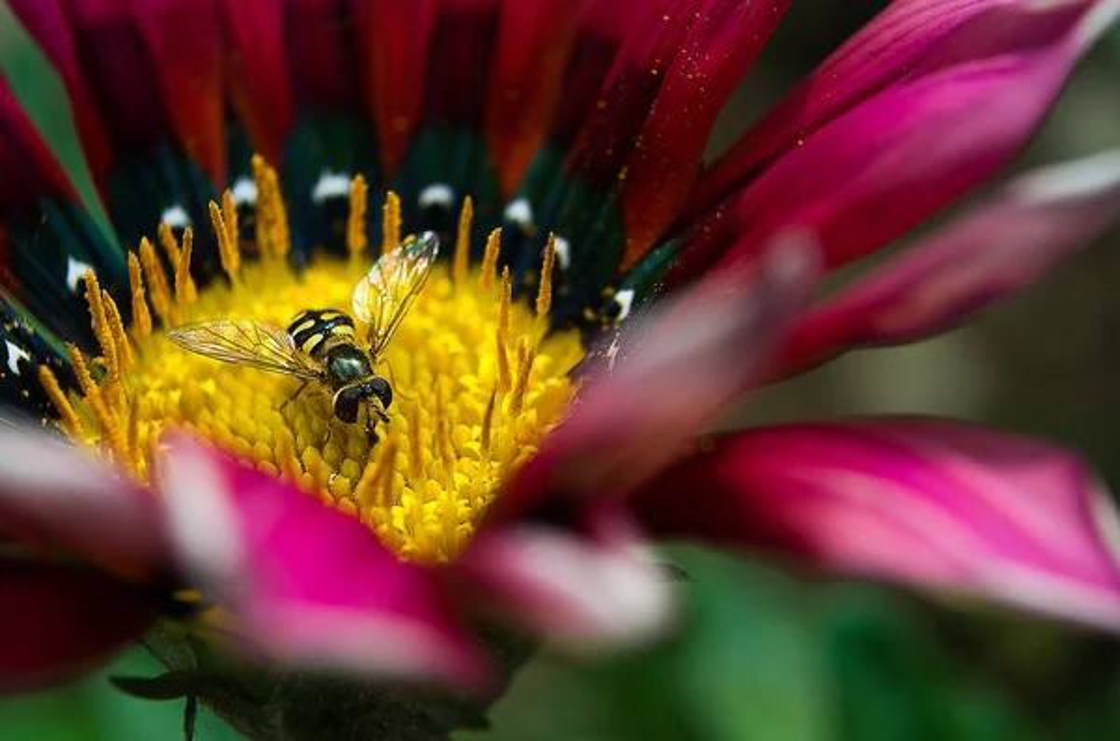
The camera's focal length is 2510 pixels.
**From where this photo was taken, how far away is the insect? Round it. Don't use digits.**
Fourteen centimetres.

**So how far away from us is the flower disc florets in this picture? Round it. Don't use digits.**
Fourteen centimetres.

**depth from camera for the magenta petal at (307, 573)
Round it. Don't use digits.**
Ten centimetres.

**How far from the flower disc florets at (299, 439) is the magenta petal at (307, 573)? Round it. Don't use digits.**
Three centimetres.

